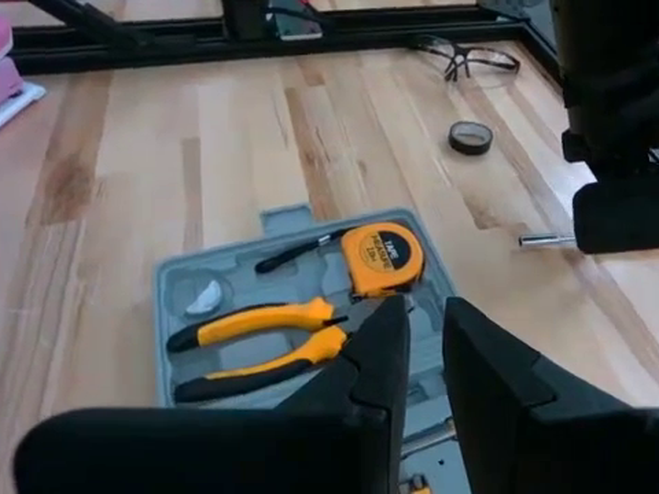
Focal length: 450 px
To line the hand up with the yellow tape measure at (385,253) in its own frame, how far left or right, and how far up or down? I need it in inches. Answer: Left 0.8 inches, down 2.7 inches
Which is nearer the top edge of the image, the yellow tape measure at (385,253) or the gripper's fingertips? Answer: The yellow tape measure at (385,253)
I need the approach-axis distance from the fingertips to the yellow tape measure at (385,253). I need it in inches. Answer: 8.7 inches
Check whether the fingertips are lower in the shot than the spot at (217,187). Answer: Yes
